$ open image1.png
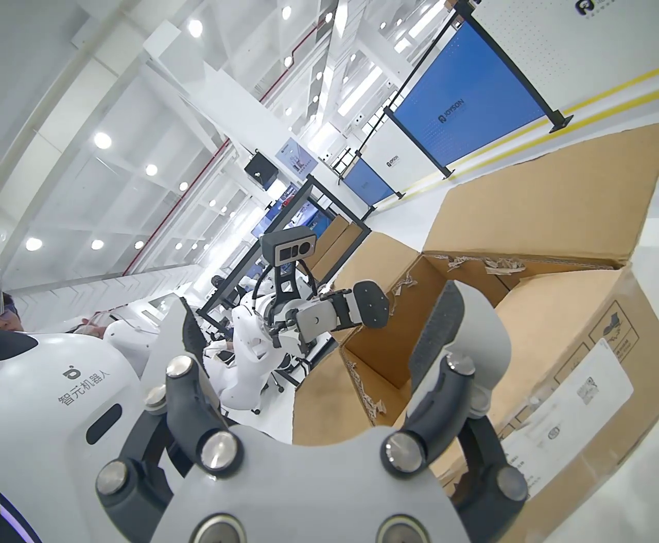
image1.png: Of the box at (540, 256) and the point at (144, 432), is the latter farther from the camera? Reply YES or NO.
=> NO.
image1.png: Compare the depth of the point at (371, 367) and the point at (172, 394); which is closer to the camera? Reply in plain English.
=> Checking the point at (371, 367) against the point at (172, 394), the one with less depth is the point at (172, 394).
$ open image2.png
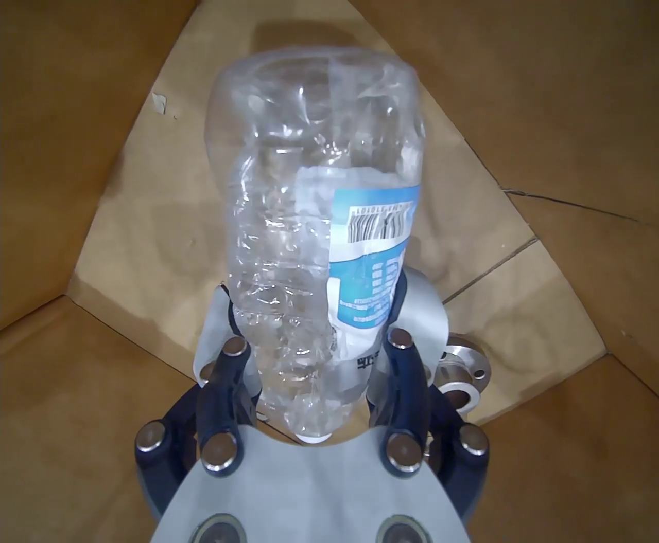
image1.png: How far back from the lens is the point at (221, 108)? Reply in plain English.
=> From where the picture was taken, the point at (221, 108) is about 3483mm away.
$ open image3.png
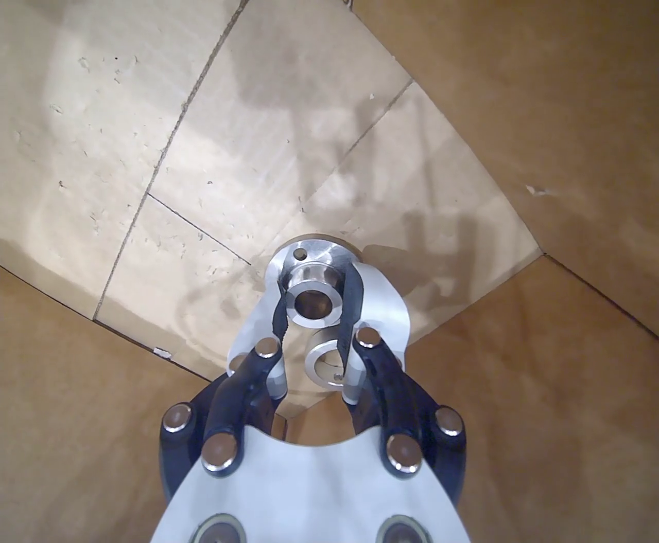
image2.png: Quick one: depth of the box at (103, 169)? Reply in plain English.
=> The box at (103, 169) sits 111mm from the camera.
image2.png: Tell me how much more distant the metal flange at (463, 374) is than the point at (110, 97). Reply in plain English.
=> Relative to the camera, the metal flange at (463, 374) is deeper than the point at (110, 97) by 65mm.
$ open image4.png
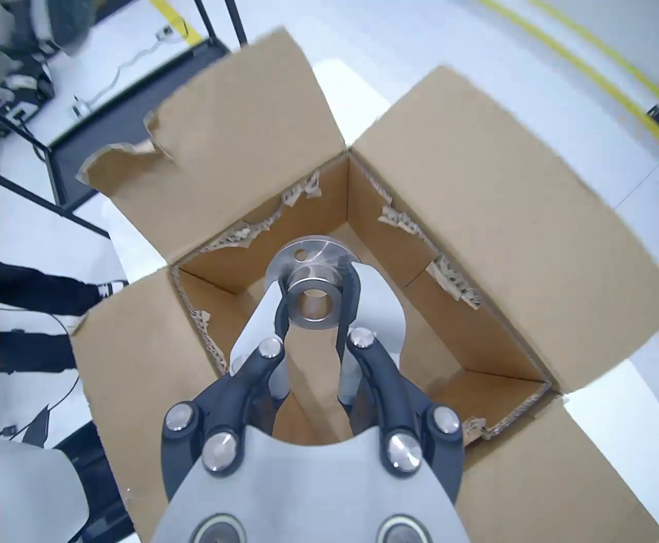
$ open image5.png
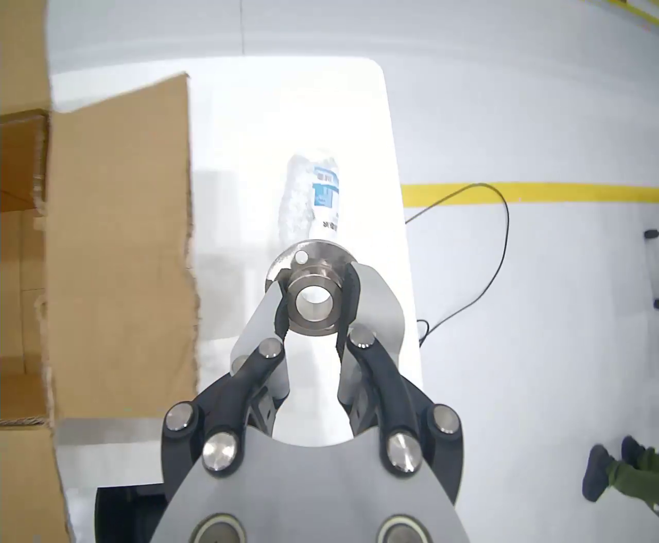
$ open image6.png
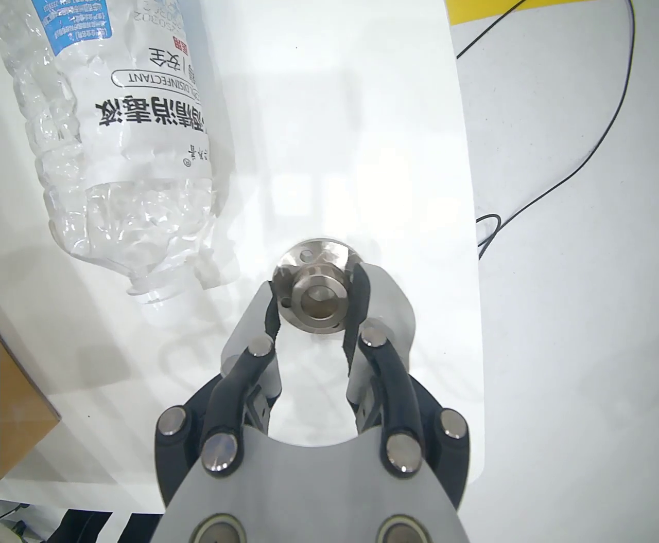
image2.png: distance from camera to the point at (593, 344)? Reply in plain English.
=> The image puts the point at (593, 344) at a depth of 151mm.
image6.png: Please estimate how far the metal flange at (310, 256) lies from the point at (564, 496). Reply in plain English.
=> distance from the metal flange at (310, 256) to the point at (564, 496) is roughly 1929mm
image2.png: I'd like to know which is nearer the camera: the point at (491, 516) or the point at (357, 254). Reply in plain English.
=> Measured from the camera, the closer of the point at (491, 516) and the point at (357, 254) is the point at (357, 254).
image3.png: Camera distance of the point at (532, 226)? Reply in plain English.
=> The point at (532, 226) appears at a camera distance of 115mm.
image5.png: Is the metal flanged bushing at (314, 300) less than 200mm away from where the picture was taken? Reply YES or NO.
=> YES.
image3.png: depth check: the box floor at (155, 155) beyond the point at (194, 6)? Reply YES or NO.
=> YES.
